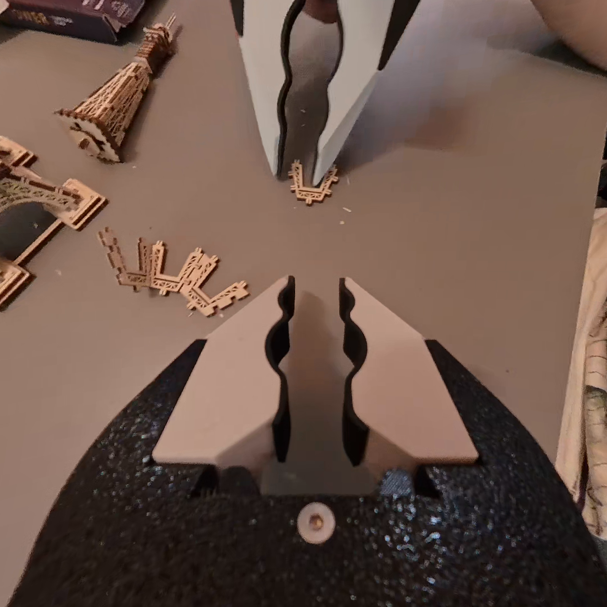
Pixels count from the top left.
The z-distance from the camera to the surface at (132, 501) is 0.057m.
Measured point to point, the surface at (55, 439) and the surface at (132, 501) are 0.134m apart.
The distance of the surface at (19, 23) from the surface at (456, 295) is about 0.357m.
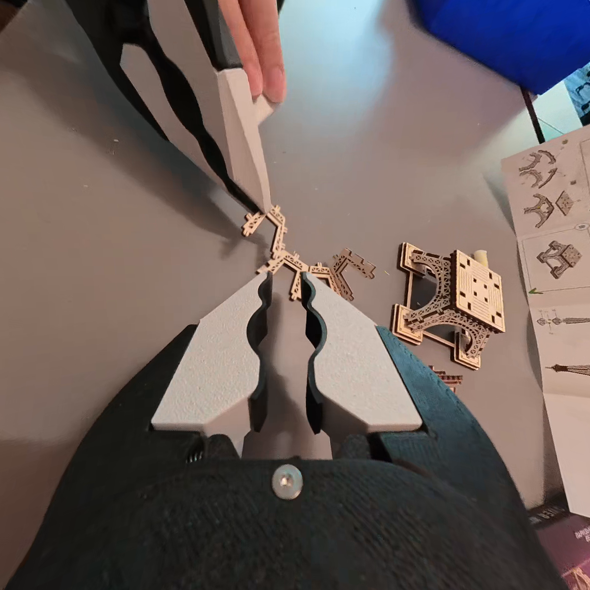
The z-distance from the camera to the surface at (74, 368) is 0.120m.
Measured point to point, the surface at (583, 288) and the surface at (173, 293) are 0.347m apart.
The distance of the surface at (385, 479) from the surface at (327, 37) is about 0.395m.
